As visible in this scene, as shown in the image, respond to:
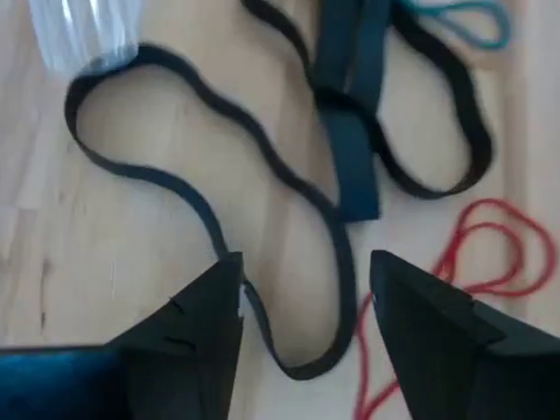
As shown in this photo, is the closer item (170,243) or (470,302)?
(470,302)

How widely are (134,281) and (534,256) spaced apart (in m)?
0.189

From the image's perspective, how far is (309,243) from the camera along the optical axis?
165 mm

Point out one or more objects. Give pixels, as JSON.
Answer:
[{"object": "red band", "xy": [492, 263]}, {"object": "black rubber band", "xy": [208, 222]}]

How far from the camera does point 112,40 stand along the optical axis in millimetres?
161

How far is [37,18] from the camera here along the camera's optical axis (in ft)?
0.512

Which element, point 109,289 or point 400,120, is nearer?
point 109,289

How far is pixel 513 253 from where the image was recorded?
187 mm

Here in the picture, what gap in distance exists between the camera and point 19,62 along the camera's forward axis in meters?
0.152

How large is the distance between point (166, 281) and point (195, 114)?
0.071 meters

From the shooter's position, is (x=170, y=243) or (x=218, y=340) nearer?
(x=218, y=340)

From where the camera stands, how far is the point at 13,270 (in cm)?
13.9

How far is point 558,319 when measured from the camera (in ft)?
0.611

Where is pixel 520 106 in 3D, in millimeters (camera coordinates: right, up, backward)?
(130, 56, -204)

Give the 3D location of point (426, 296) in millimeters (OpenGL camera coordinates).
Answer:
(30, -18, -78)

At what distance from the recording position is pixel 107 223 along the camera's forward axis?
148 mm

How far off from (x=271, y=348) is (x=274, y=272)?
30 mm
